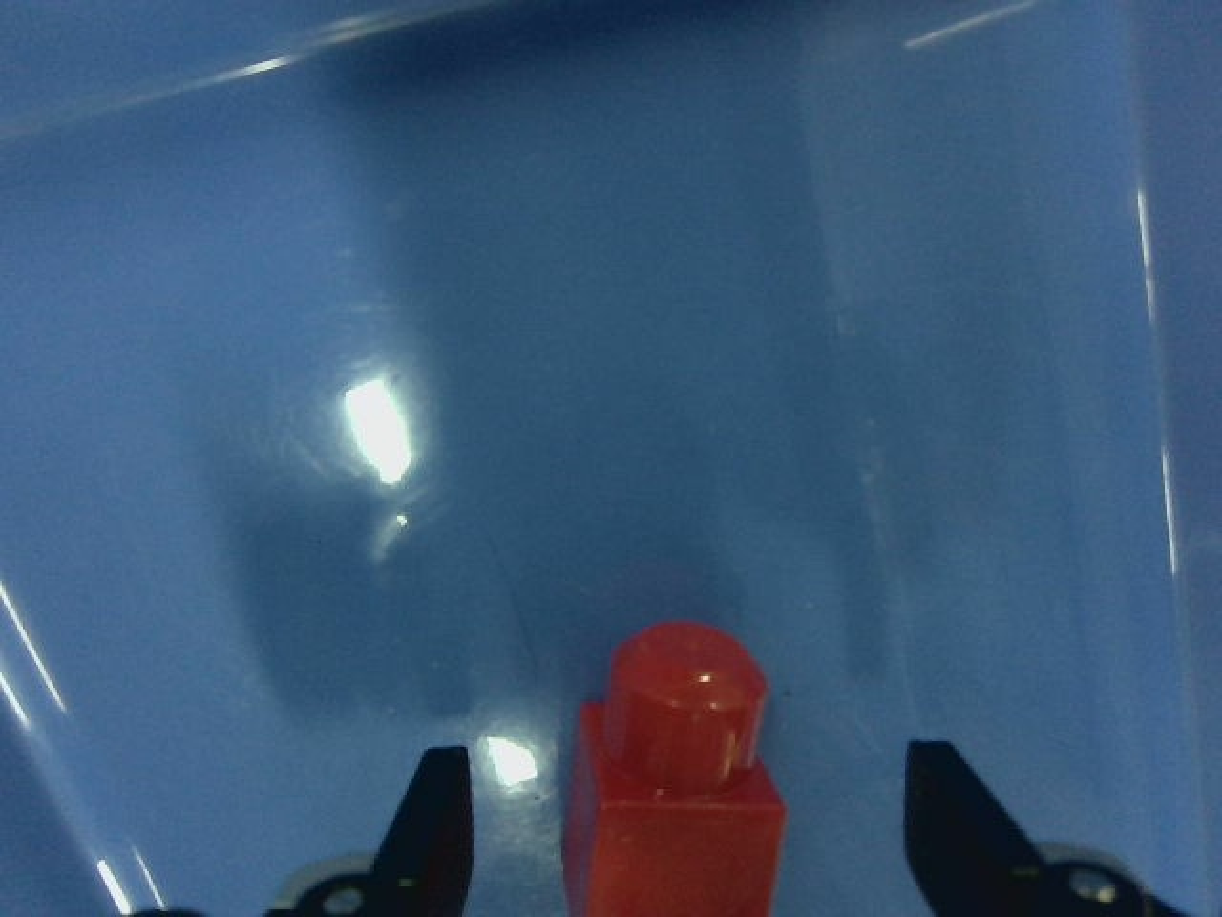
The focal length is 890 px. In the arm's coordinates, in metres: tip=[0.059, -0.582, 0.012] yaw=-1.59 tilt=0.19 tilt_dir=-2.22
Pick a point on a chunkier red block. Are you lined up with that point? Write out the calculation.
Chunkier red block: at (676, 810)
Spot straight below the gripper: (684, 779)
Offset right in the image ≈ -0.005 m
Offset up in the image ≈ 0.004 m
Image right, in the arm's axes = (cos(yaw), sin(yaw)) = (cos(-1.59), sin(-1.59)) = (-0.019, -1.000)
Image up, in the arm's axes = (-sin(yaw), cos(yaw)) = (1.000, -0.019)
Move = offset right × image right + offset up × image up = -0.005 × (-0.019, -1.000) + 0.004 × (1.000, -0.019) = (0.004, 0.005) m
Goal = tip + move = (0.059, -0.582) + (0.004, 0.005) = (0.063, -0.577) m
Length of the move = √(0.004² + 0.005²) = 0.006 m
Lined up (within 0.02 m)? 0.006 < 0.02, so yes
